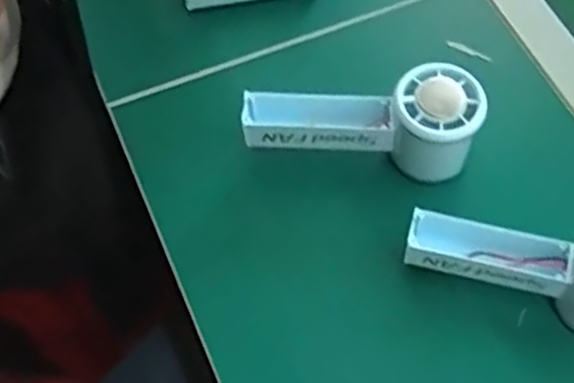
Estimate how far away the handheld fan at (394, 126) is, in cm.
44.5
